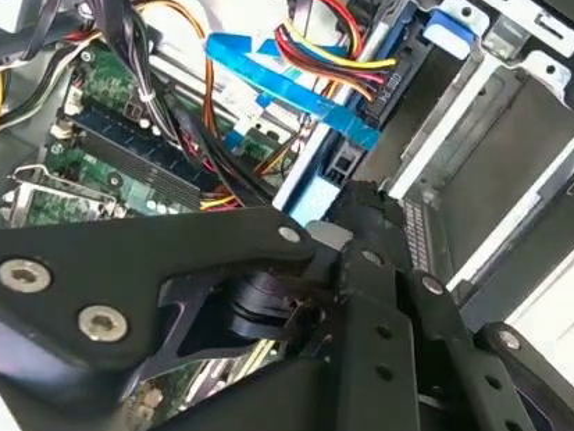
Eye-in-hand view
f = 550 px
How far away does pixel x=520, y=36 sit from the point where this was shot, in centimeters?
~18.9 cm
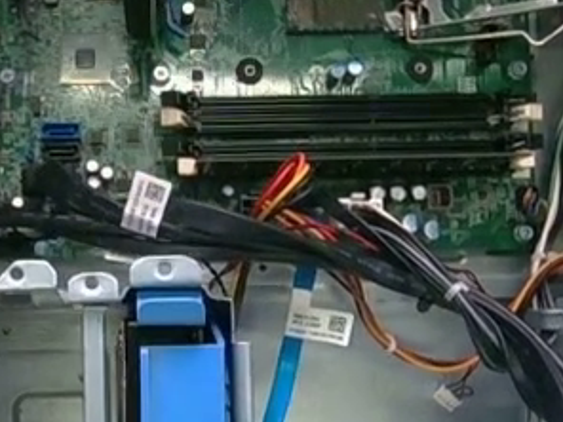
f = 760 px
How far away does pixel x=252, y=111 sit from the point where this was shot, in centimeters?
~33.1 cm
